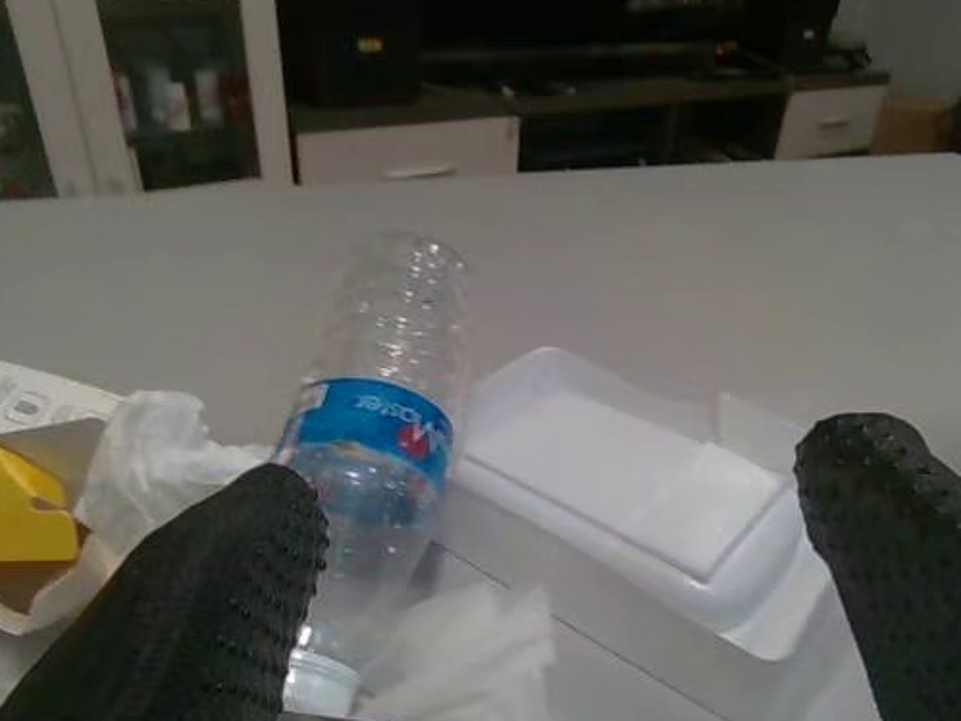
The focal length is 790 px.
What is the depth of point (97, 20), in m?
1.116
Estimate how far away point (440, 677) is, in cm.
21.1
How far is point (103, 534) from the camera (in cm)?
21.5
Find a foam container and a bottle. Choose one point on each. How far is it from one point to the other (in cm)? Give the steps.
Foam container: pixel (624, 498), depth ≈ 25.5 cm
Bottle: pixel (372, 425), depth ≈ 23.0 cm
Gap in the image plane ≈ 8.0 cm
Depth gap = 25.5 - 23.0 = 2.5 cm
Distance = sqrt(gap in the image plane^2 + depth gap^2) = sqrt(8.0^2 + 2.5^2) = 8.4 cm
